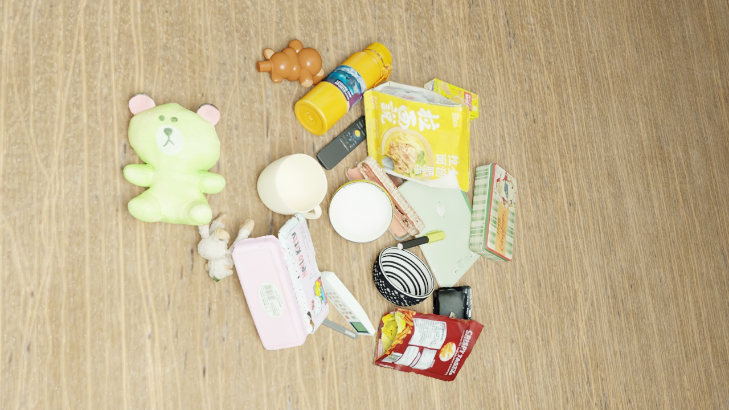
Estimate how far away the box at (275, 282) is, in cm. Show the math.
Opposite edges: (267, 235), (301, 345)
True span parallel to the image plane ≈ 18.4 cm
Span in pixels = √((301 − 267)² + (345 − 235)²) = 115 px
Focal length ≈ 520 px
Depth = focal length × true span / span in pixels = 520 × 18.4 / 115 = 83.2 cm
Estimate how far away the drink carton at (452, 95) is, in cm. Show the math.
Opposite edges: (427, 82), (478, 117)
True span parallel to the image plane ≈ 13.9 cm
Span in pixels = √((478 − 427)² + (117 − 82)²) = 62 px
Depth = focal length × true span / span in pixels = 520 × 13.9 / 62 = 116.6 cm
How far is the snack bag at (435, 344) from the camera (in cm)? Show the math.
Opposite edges: (377, 336), (471, 351)
True span parallel to the image plane ≈ 18.2 cm
Span in pixels = √((471 − 377)² + (351 − 336)²) = 95 px
Depth = focal length × true span / span in pixels = 520 × 18.2 / 95 = 99.6 cm
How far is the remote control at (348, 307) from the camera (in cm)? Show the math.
Opposite edges: (320, 273), (372, 335)
True span parallel to the image plane ≈ 14.5 cm
Span in pixels = √((372 − 320)² + (335 − 273)²) = 81 px
Depth = focal length × true span / span in pixels = 520 × 14.5 / 81 = 93.1 cm
